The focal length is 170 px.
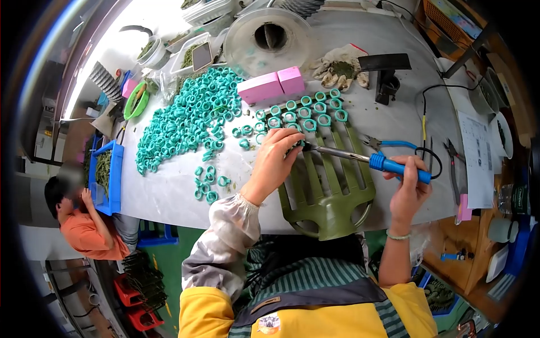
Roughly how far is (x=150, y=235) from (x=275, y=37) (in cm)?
193.3

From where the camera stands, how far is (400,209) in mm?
228

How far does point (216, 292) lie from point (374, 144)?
1.464 ft

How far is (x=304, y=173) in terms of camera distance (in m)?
0.390

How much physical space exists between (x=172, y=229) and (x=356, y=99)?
5.429 feet

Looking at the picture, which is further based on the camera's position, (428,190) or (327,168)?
(327,168)

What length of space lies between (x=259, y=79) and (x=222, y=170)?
258mm

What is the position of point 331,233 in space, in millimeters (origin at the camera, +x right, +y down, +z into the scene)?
(100, 105, 303)

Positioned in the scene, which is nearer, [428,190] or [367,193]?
[428,190]

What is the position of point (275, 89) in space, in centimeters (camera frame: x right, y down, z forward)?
(-0.6, -22.5, 40.3)

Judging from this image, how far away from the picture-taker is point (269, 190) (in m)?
0.308

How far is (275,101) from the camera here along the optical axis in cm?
44.0

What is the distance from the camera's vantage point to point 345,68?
391mm

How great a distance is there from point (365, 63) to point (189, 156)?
0.571 metres

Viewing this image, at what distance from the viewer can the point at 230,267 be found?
0.318 m

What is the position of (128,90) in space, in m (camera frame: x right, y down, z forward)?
(-0.861, -0.498, 0.610)

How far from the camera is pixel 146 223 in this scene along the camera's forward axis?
4.385ft

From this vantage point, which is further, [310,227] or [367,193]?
[310,227]

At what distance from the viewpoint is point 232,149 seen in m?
0.454

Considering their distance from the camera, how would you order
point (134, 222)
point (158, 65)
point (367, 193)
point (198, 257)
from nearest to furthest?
1. point (198, 257)
2. point (367, 193)
3. point (158, 65)
4. point (134, 222)

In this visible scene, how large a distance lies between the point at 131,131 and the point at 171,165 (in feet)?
1.466

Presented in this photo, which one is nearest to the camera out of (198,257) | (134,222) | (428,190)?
(428,190)

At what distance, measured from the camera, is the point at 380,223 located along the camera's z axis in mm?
337
